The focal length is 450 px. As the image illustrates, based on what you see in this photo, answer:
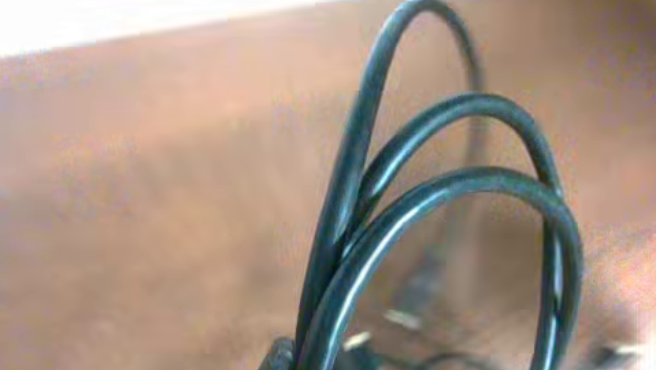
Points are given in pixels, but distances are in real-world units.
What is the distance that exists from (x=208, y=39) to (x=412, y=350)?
0.338m

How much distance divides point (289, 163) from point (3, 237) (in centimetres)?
21.7

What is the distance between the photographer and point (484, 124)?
1.547 ft

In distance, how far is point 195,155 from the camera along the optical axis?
14.43 inches

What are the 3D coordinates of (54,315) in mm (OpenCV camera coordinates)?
(-178, 85, 279)

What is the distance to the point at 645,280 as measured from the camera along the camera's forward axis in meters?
0.418

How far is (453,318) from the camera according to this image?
34.9 cm

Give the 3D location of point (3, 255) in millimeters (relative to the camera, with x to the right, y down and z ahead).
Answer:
(-219, 48, 290)

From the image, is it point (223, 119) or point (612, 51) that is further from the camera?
point (612, 51)

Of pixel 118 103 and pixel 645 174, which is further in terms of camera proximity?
pixel 645 174

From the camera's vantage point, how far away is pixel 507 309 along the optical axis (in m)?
0.365

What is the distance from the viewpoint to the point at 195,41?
0.431 m

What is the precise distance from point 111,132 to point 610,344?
0.451 meters

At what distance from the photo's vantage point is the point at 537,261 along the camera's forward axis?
0.398m

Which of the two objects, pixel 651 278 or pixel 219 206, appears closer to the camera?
pixel 219 206

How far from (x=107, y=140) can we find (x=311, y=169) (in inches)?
6.61

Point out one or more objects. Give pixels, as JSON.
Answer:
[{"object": "cables", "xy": [477, 181]}]

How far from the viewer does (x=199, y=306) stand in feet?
1.002
